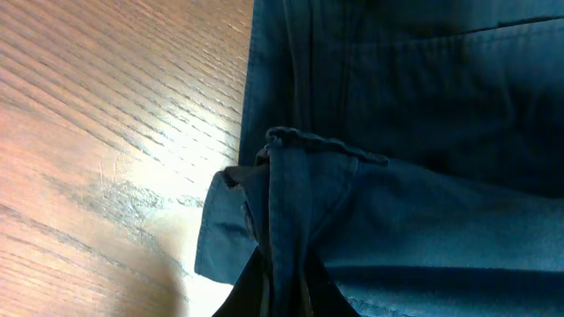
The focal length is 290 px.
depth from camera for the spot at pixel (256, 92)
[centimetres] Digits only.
16
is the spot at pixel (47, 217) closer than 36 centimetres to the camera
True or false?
true
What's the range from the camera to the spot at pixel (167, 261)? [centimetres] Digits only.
19
